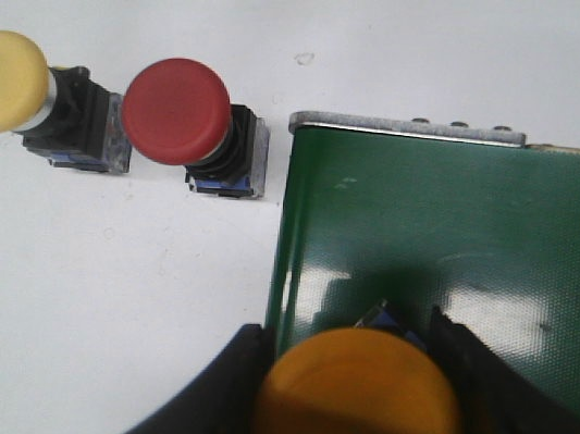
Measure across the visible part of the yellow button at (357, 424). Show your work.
True size ≈ 3.9 cm
Edge pixels: (253, 424), (461, 424)
Size in pixels = 461 - 253 = 208 px
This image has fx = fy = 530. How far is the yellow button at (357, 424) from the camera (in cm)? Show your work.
Depth = focal length · true size / size in pixels = 530 · 3.9 / 208 = 9.9 cm
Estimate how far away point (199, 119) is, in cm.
18.3
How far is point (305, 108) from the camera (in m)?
0.260
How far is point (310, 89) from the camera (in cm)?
26.0
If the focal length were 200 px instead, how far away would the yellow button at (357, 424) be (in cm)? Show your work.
Depth = focal length · true size / size in pixels = 200 · 3.9 / 208 = 3.8 cm
